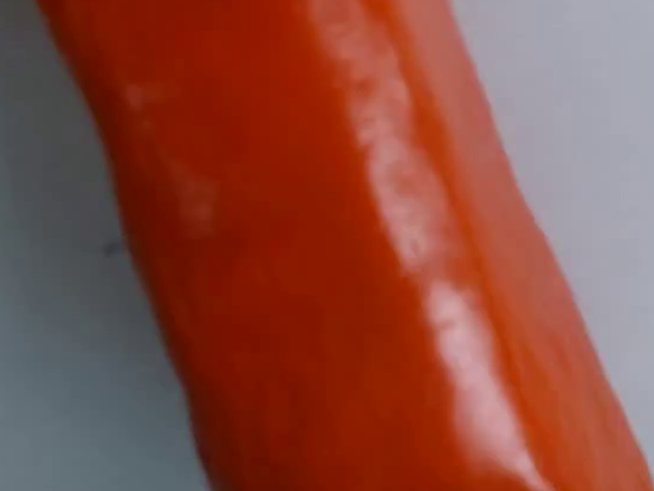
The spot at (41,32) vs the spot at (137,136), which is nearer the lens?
The spot at (137,136)
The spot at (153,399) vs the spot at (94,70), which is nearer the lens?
The spot at (94,70)
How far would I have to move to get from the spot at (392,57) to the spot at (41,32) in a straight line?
4.8 cm
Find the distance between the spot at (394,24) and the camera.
7.8 cm
